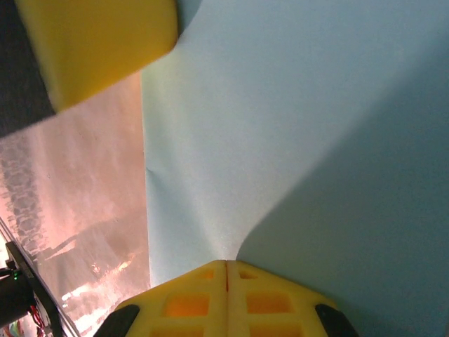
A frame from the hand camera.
lateral offset of the sheet near (280, 126) from the gripper fingers?
right: 1.3 cm

Tell me the distance from the viewpoint to the sheet near (280, 126).
around 6.7 cm

What vertical offset, in the gripper frame, lies between the sheet near (280, 126) and the gripper's approach axis?
up: 5.3 cm

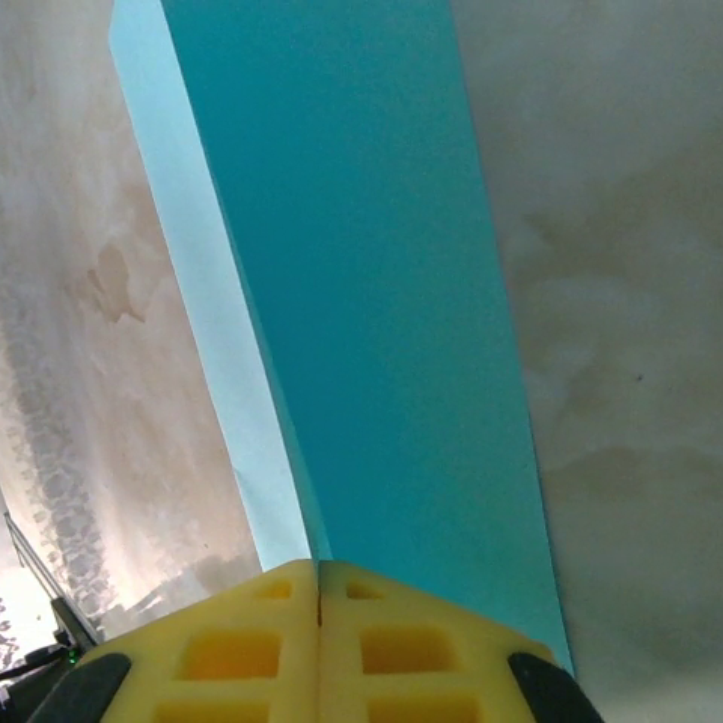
lateral offset of the sheet near (387, 302) from the gripper fingers?
right: 1.0 cm

Tell me the distance from the viewpoint to the sheet near (387, 302).
around 8.8 cm

What vertical offset, in the gripper frame, lies between the sheet near (387, 302) and the gripper's approach axis?
up: 4.3 cm

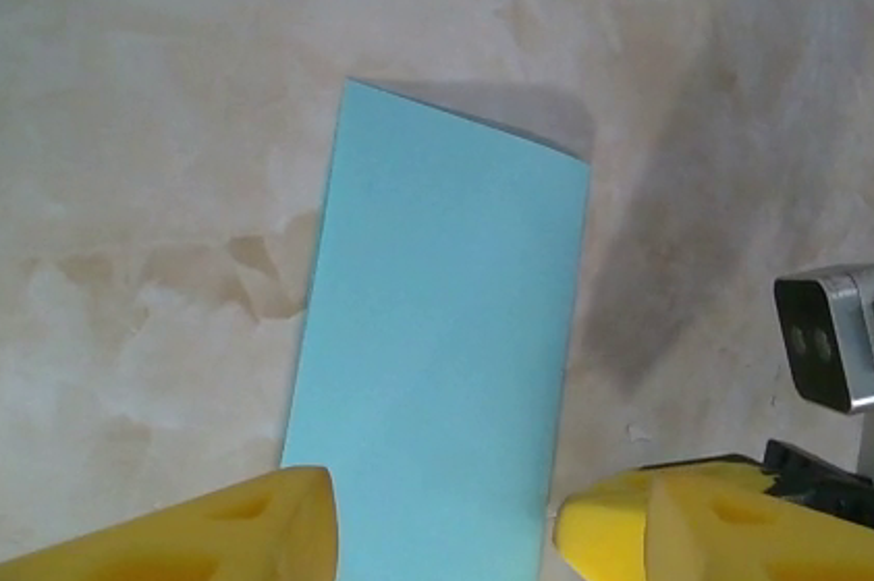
lateral offset of the paper near (447, 351) from the gripper fingers?
left: 1.3 cm

Tell me the distance from the viewpoint to the paper near (447, 351).
around 23.7 cm

